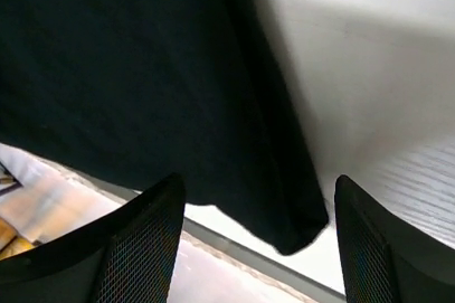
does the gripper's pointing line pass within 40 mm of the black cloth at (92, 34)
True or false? False.
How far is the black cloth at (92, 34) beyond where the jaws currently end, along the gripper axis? 4.6 cm.
